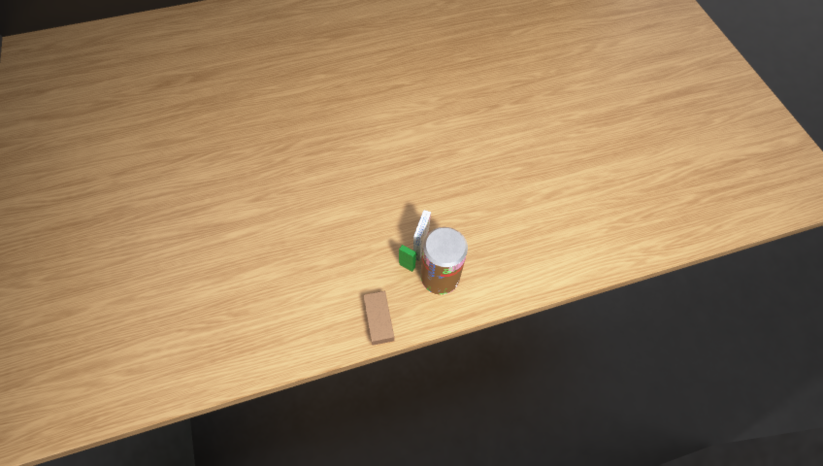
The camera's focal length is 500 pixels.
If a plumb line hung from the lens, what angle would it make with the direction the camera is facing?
28 deg

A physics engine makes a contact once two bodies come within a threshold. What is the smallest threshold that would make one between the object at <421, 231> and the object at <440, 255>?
0.012 m

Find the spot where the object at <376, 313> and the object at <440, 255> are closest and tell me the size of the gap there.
0.064 m

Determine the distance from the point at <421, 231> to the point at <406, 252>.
0.043 m

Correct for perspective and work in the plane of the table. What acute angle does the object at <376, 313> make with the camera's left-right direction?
78 deg

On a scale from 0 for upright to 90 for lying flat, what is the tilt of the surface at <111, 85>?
90 deg

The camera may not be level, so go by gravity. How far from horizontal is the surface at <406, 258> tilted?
89 deg

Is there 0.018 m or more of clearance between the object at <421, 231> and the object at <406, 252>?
nope

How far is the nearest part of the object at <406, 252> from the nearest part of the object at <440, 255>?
0.012 m

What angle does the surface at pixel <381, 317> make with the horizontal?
0 deg

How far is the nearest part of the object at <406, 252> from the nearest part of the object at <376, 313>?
0.059 m

